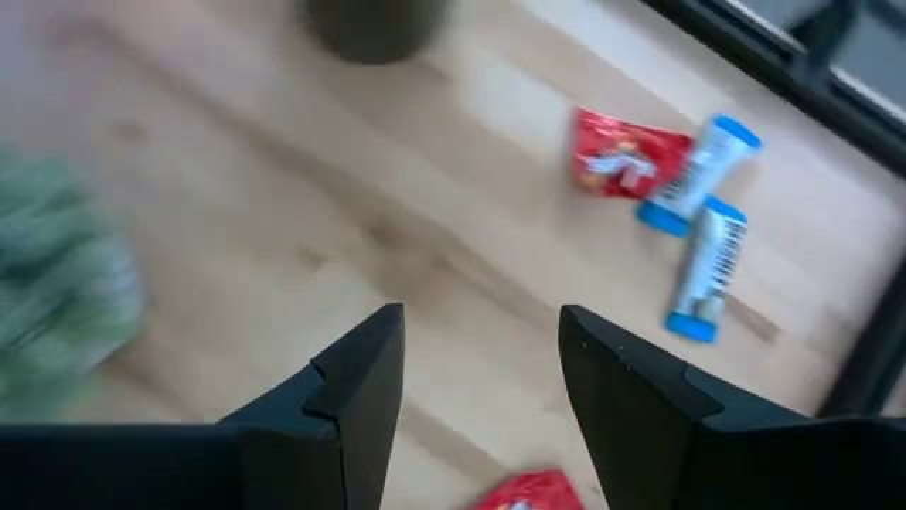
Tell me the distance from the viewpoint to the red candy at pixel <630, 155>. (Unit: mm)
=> around 294 millimetres
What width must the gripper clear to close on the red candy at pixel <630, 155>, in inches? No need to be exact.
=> around 3 inches
